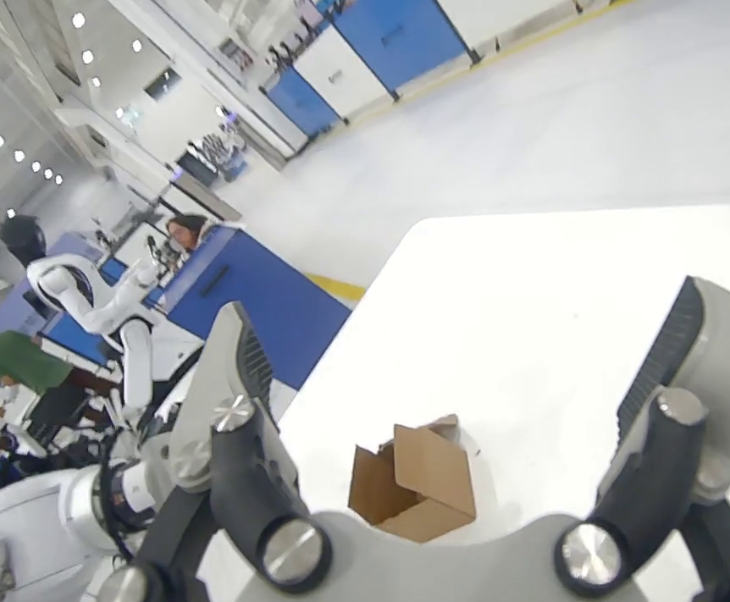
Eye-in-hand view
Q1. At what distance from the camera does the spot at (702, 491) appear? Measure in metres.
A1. Around 0.065 metres.

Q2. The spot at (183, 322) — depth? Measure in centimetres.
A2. Around 152.9 centimetres.

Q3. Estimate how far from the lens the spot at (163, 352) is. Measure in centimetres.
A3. Around 301.2 centimetres.

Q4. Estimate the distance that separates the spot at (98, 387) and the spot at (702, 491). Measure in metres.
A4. Around 4.454 metres.

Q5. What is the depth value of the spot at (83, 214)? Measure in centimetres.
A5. Around 673.5 centimetres.

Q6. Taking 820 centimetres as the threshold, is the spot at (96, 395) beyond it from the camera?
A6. No.

